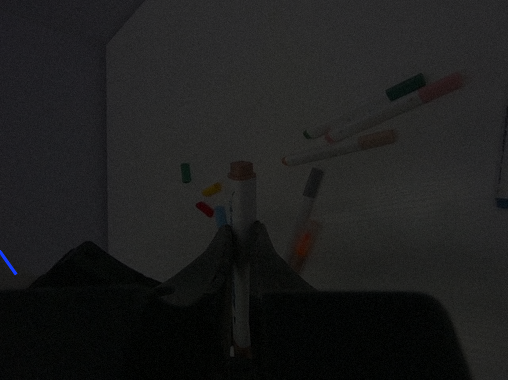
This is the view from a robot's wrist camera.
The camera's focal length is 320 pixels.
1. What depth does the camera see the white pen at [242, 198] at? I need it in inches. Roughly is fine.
5 inches.
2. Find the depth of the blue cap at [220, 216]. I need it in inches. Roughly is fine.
17 inches from the camera.
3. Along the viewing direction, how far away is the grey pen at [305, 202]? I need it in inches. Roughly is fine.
Looks like 13 inches.
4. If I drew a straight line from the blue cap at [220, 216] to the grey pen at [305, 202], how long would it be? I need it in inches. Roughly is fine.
Looks like 6 inches.
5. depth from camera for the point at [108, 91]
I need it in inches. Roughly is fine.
Roughly 29 inches from the viewpoint.
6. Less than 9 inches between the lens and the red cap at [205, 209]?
Nope.
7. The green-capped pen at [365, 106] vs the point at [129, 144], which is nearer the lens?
Looks like the green-capped pen at [365, 106].
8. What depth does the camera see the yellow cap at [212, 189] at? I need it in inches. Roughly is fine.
I'd estimate 17 inches.
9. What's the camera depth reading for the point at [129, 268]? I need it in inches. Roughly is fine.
8 inches.
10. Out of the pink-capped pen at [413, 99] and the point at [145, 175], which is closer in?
The pink-capped pen at [413, 99] is the nearer one.
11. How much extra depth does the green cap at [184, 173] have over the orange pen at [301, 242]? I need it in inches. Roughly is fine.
The green cap at [184, 173] is 6 inches farther back.
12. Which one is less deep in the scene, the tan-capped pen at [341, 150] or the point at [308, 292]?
The point at [308, 292].
